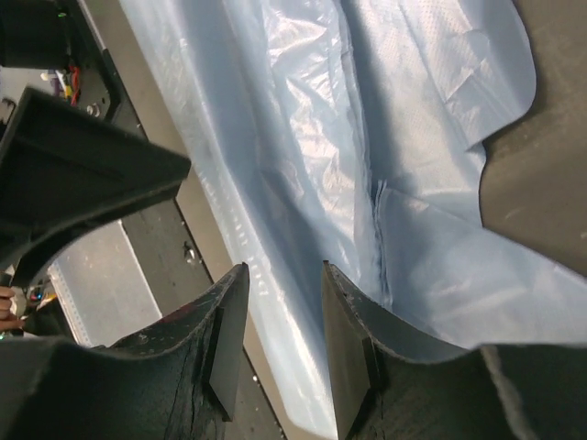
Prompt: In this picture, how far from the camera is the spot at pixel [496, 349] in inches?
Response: 1.3 in

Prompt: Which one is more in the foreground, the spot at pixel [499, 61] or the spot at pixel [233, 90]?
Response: The spot at pixel [499, 61]

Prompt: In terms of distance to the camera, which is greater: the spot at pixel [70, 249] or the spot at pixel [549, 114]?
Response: The spot at pixel [70, 249]

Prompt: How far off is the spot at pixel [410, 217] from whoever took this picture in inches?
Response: 6.7 in

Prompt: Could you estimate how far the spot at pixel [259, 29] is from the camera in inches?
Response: 7.9 in

